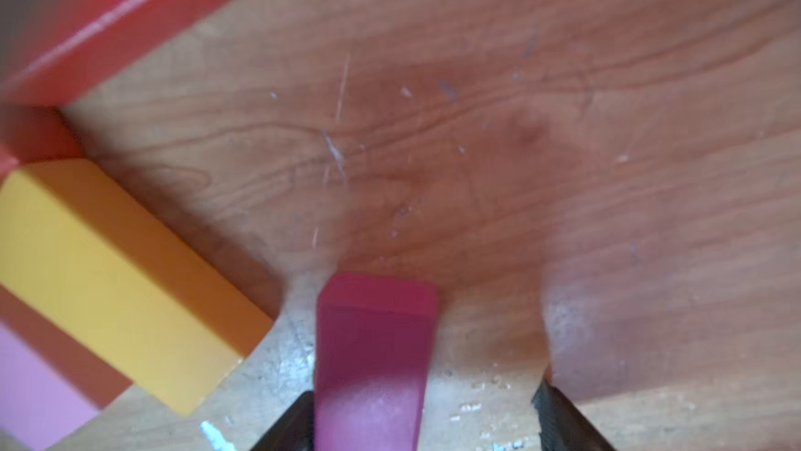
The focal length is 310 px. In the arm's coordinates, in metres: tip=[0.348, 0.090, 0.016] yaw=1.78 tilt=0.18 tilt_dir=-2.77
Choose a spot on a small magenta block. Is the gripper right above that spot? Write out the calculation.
Small magenta block: at (372, 381)
Spot straight below the gripper: (432, 394)
Gap right in the picture ≈ -0.016 m
Gap up in the picture ≈ 0.018 m
Picture right, in the arm's axes = (cos(yaw), sin(yaw)) = (cos(1.78), sin(1.78)) = (-0.208, 0.978)
Picture up, in the arm's axes = (-sin(yaw), cos(yaw)) = (-0.978, -0.208)
Move = gap right × picture right + gap up × picture up = -0.016 × (-0.208, 0.978) + 0.018 × (-0.978, -0.208) = (-0.014, -0.019) m
New position = tip + move = (0.348, 0.090) + (-0.014, -0.019) = (0.334, 0.071) m
Length of the move = √((-0.014)² + (-0.019)²) = 0.024 m
Lined up (within 0.02 m)? 0.024 ≥ 0.02, so no
